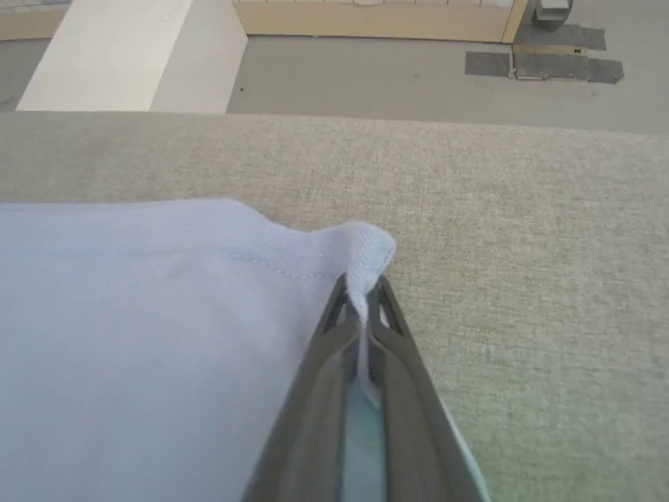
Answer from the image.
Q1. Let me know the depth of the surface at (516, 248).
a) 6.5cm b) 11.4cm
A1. b) 11.4cm

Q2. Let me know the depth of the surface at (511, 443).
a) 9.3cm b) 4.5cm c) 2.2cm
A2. a) 9.3cm

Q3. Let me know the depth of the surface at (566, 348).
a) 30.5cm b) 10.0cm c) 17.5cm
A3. b) 10.0cm

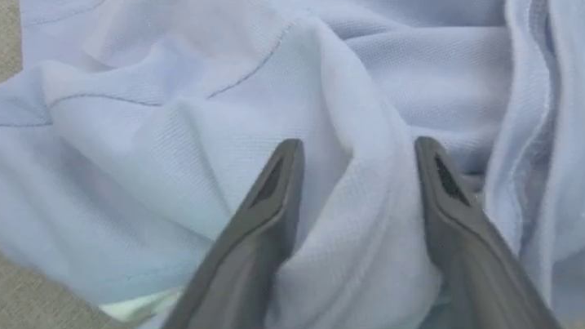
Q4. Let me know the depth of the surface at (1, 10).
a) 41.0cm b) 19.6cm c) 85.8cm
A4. b) 19.6cm

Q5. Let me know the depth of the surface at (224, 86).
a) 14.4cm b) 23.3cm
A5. a) 14.4cm

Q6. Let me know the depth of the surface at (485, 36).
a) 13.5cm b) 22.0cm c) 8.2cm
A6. a) 13.5cm

